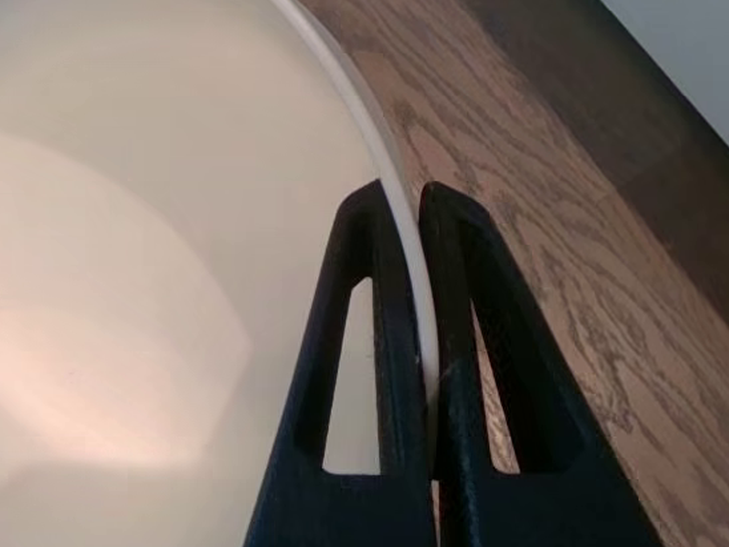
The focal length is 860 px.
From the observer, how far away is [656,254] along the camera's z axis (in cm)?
76.7

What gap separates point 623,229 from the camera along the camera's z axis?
77.2 cm

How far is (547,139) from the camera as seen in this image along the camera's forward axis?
0.790 metres

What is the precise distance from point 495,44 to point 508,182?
14.0 cm

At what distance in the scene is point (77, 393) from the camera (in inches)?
7.02

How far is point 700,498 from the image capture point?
722 mm

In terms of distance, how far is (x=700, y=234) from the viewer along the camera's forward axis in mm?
773

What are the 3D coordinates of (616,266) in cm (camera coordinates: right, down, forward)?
(22.2, -0.7, 76.3)

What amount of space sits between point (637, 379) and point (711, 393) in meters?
0.063

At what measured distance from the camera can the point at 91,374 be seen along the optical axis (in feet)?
0.585

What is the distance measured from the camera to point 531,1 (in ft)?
2.704

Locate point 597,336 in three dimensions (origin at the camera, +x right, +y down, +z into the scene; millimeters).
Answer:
(201, 53, 748)

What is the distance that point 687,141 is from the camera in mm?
793

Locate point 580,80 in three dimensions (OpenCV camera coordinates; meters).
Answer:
(0.203, -0.183, 0.805)
